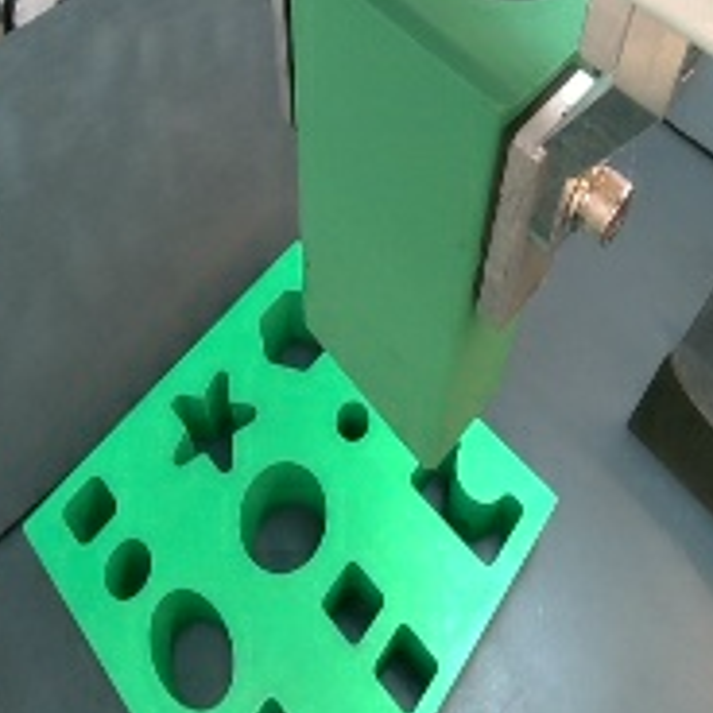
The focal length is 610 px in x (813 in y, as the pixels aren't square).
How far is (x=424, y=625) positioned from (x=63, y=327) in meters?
0.274

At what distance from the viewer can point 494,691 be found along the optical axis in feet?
1.235

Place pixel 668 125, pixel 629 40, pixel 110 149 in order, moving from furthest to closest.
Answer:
pixel 668 125 → pixel 110 149 → pixel 629 40

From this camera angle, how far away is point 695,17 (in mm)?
68

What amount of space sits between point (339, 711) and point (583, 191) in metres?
0.272

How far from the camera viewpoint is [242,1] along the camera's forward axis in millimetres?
438

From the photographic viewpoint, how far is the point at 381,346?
0.173 metres

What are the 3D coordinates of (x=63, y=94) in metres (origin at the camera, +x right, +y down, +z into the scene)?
(-0.186, -0.125, 0.379)

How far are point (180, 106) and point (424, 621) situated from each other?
307 millimetres

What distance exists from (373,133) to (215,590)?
269 millimetres

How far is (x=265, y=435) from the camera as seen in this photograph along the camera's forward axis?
39.1 centimetres

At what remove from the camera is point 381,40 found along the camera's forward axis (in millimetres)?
121

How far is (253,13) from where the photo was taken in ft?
1.465

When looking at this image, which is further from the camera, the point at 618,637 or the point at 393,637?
the point at 618,637

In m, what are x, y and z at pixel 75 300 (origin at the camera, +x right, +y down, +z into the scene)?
(-0.190, -0.029, 0.411)

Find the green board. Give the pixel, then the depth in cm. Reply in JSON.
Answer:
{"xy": [156, 587], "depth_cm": 35.2}

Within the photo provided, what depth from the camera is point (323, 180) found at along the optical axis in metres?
0.159

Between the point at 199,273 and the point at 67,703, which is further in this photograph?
the point at 199,273
